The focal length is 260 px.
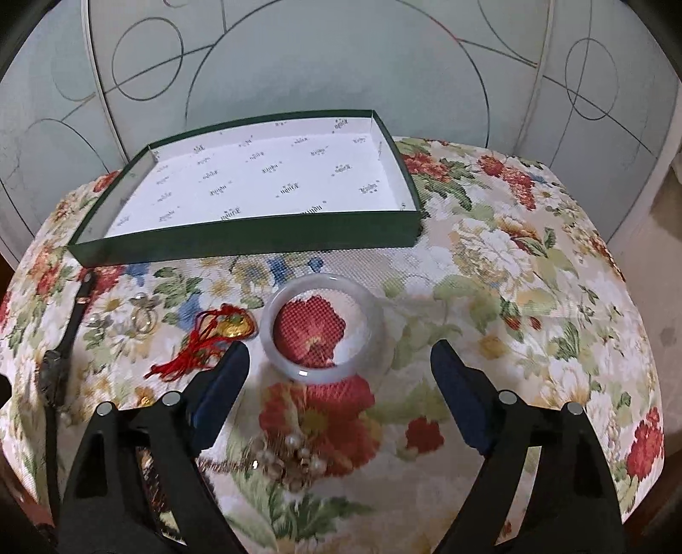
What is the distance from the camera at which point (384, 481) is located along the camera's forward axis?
0.322 feet

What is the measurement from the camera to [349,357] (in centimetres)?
14.0

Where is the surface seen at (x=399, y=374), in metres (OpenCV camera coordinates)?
(0.032, 0.054, 0.133)

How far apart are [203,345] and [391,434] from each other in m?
0.11

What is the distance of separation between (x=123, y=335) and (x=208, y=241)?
100 millimetres

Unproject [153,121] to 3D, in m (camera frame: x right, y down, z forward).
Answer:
(-0.312, -0.256, 0.295)

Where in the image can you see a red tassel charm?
(222, 333)

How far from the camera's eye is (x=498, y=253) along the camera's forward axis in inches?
7.41

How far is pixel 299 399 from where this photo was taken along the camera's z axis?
0.12 metres

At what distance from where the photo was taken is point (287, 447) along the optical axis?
0.356 ft

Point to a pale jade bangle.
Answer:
[307, 373]

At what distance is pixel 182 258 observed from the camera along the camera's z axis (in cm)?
18.1

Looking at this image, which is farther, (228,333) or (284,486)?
(228,333)

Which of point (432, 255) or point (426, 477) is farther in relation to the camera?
point (432, 255)

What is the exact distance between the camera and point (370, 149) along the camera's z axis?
0.919 feet

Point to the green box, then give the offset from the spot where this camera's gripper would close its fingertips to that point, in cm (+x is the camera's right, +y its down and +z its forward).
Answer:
(239, 245), offset (-7.3, -5.7, 4.6)

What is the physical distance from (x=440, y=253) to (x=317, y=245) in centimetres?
9.1

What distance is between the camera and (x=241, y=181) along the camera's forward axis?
24.3 cm

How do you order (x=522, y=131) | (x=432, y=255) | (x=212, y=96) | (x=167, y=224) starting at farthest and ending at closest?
(x=522, y=131)
(x=212, y=96)
(x=167, y=224)
(x=432, y=255)

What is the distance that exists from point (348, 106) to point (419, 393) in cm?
36.1
